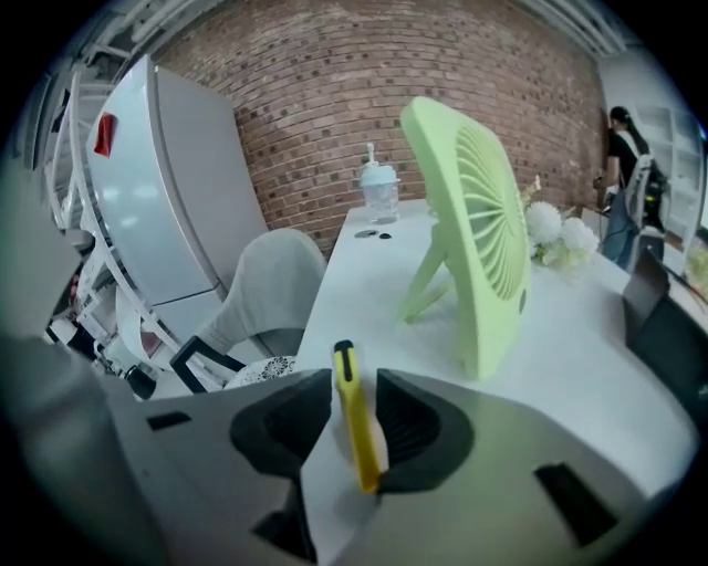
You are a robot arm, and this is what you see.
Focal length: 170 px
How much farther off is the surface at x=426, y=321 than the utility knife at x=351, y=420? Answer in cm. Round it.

around 5 centimetres

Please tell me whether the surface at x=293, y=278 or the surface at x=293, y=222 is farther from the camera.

the surface at x=293, y=222

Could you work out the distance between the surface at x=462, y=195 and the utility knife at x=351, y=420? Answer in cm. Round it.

around 14 centimetres

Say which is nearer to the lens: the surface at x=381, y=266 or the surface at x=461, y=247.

the surface at x=461, y=247

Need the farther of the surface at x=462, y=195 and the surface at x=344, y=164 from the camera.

the surface at x=344, y=164

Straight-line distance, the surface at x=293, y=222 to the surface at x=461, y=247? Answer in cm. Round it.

around 102 centimetres

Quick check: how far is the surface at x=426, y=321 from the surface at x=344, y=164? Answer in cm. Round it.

around 91 centimetres

